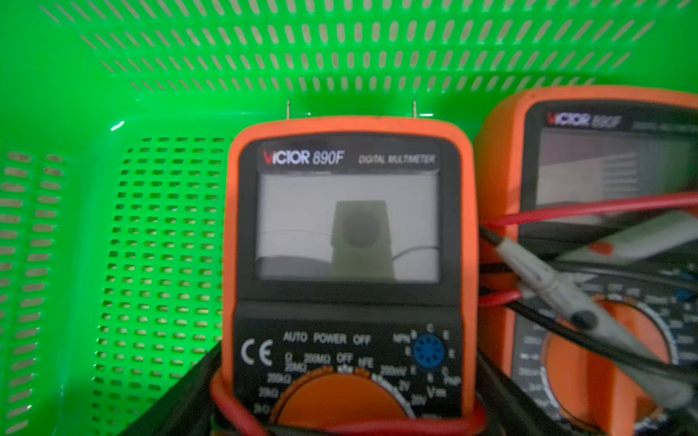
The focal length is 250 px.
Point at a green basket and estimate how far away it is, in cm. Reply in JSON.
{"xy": [136, 84], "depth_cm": 13.5}
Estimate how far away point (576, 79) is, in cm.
11.4
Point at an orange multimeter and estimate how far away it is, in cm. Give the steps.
Pixel: (316, 246)
Edge pixels: (223, 270), (477, 274)
Size in the image = √((477 - 223)² + (274 - 270)²) = 254 px
Actual size ≈ 6.7 cm
Distance from the camera = focal length × actual size / size in the image = 250 × 6.7 / 254 = 6.6 cm
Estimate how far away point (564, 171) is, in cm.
8.8
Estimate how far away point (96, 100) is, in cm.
13.6
